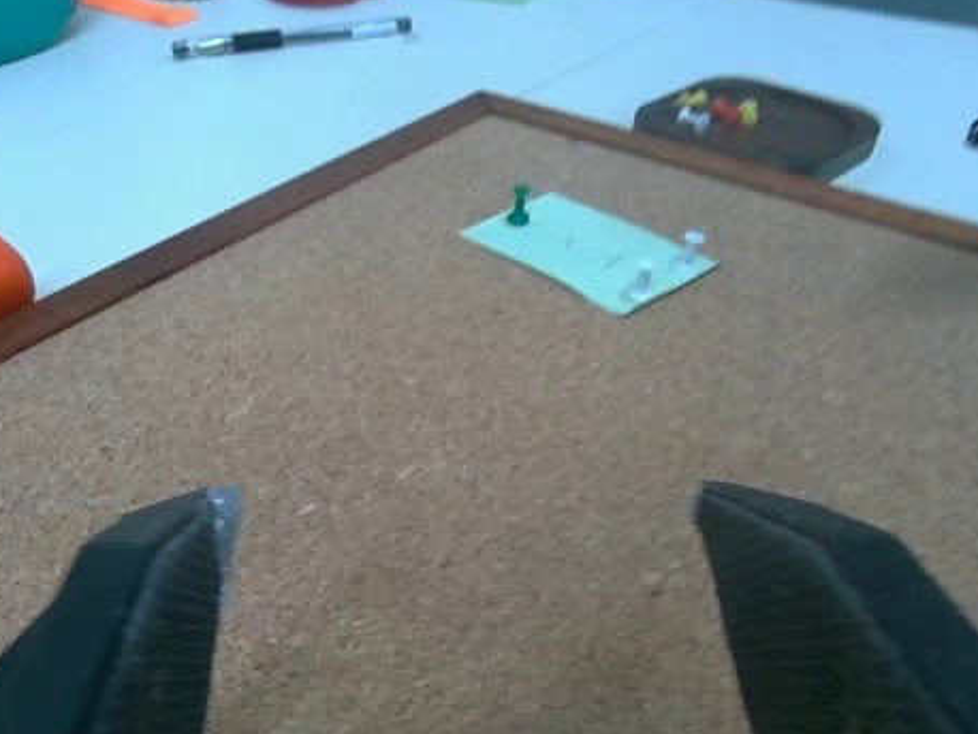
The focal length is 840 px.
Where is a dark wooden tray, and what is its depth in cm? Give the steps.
Position in the image: (814, 137)
Edge pixels: (664, 97), (873, 152)
Size in pixels = √((873 - 664)² + (152 - 97)²) = 216 px
Physical size ≈ 9.4 cm
Depth = focal length × physical size / size in pixels = 840 × 9.4 / 216 = 36.6 cm
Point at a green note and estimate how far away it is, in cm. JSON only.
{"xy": [620, 265], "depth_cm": 27.2}
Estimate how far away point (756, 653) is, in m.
0.091
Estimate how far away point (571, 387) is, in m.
0.226
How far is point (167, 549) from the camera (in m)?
0.084
